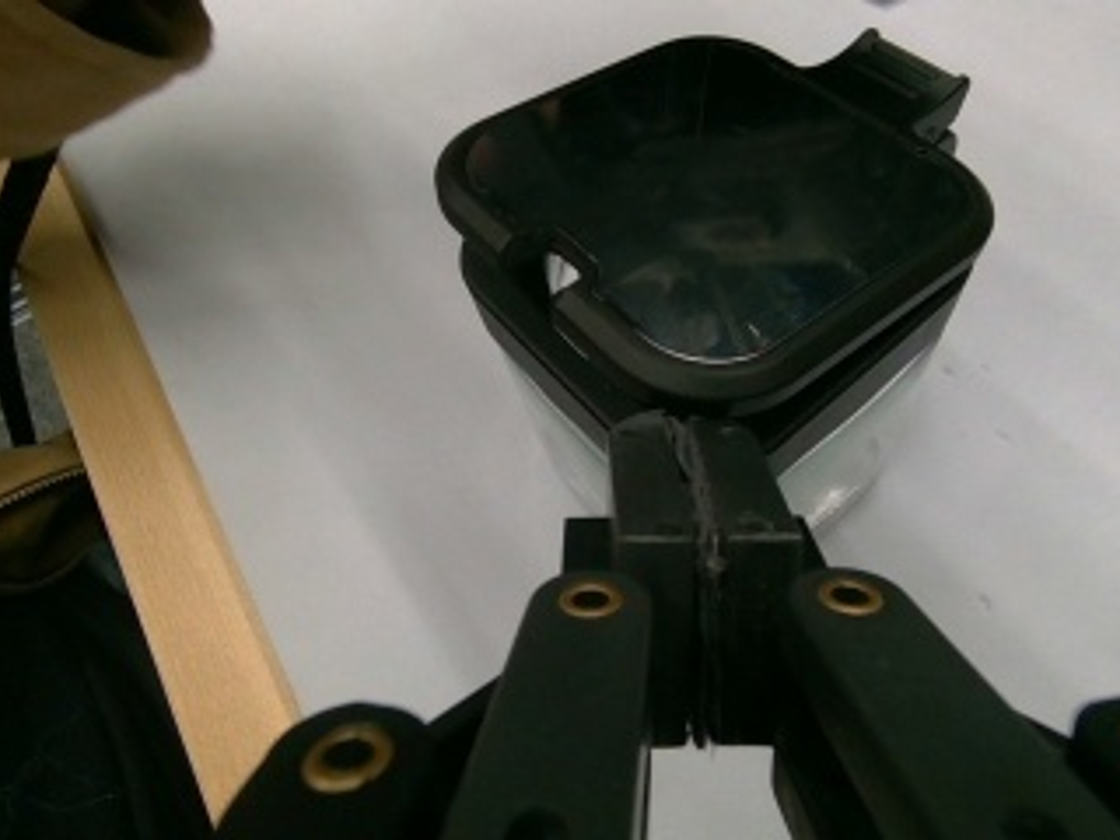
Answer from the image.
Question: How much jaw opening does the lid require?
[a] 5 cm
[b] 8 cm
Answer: [b]

